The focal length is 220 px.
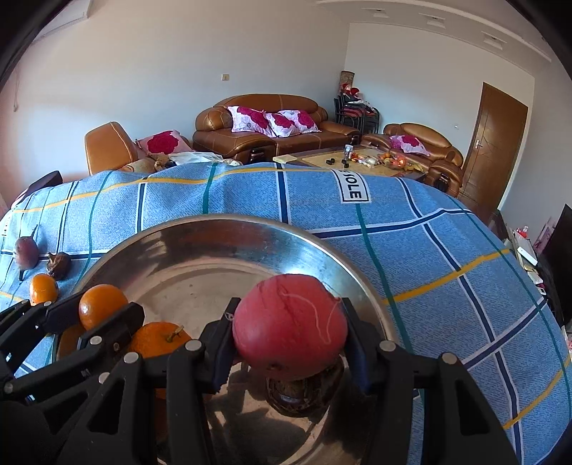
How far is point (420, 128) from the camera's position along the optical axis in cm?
261.0

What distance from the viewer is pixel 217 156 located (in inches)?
55.00

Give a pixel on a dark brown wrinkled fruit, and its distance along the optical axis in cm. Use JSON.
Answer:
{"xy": [300, 393], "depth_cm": 10.2}

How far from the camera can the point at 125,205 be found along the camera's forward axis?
192 millimetres

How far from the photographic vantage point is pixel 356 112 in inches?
117.46

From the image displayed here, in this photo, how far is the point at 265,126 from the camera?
2.039 m

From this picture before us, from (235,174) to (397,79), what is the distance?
4.179 m

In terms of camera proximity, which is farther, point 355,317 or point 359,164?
point 359,164

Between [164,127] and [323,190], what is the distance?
249.3cm

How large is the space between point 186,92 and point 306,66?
1981 mm

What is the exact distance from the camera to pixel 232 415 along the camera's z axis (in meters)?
0.103

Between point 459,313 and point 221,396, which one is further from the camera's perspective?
point 459,313

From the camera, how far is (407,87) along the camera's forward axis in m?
2.591

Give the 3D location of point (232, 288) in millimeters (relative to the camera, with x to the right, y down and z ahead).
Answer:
(-47, 35, 177)

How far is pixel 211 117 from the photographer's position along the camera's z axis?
1957 mm

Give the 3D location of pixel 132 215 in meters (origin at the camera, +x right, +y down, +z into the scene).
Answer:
(-0.170, -0.034, 0.195)

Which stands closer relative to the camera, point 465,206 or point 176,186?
point 176,186

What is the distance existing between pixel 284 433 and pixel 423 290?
0.157 metres
